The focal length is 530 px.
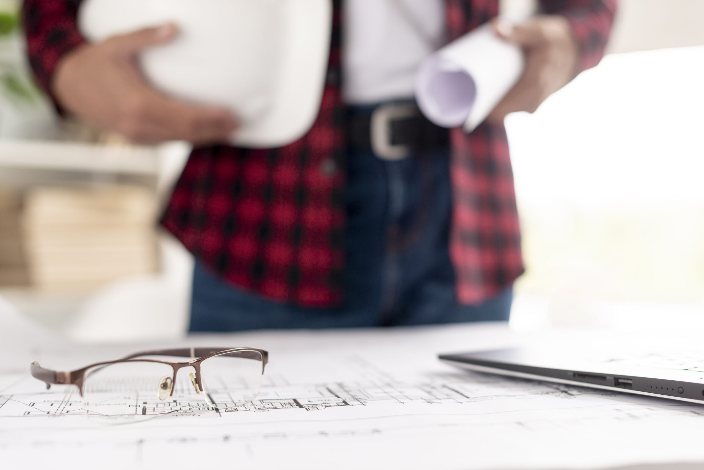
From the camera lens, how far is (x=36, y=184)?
68.5 inches

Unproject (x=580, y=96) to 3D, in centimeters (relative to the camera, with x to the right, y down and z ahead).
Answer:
(25, -15, 57)

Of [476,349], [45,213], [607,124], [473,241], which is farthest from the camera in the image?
[45,213]

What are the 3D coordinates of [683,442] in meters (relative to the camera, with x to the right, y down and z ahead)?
(0.14, 0.09, 0.22)

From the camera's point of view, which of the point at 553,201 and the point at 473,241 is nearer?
the point at 473,241

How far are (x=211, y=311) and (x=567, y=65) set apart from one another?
1.78 ft

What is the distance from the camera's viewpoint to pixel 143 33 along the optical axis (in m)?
0.50

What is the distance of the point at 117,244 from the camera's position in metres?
1.61

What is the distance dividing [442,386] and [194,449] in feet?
0.56

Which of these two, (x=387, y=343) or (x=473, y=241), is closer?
(x=387, y=343)

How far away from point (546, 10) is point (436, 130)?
234mm

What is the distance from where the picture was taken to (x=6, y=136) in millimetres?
1612

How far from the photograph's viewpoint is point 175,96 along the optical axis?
0.55 metres

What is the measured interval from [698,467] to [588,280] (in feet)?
3.92

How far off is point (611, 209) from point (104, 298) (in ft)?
4.10

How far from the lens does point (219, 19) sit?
0.51m

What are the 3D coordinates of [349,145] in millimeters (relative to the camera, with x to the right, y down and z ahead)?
(-3, -115, 674)

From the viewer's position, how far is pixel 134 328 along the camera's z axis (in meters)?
1.28

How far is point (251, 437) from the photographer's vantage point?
227mm

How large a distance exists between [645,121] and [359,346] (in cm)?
42

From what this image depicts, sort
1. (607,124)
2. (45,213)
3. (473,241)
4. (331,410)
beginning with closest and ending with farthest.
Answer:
(331,410)
(607,124)
(473,241)
(45,213)

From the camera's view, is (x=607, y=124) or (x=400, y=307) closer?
(x=607, y=124)

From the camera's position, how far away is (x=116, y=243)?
1.60m
